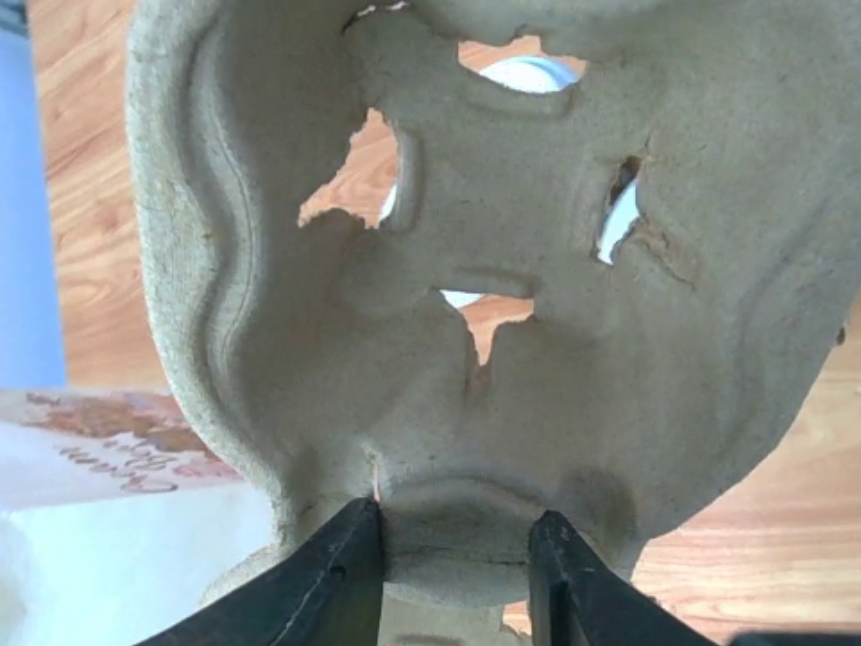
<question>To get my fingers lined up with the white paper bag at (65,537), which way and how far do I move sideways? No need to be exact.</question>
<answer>Left: 8 in.</answer>
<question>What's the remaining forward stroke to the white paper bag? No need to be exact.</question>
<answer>4 in.</answer>
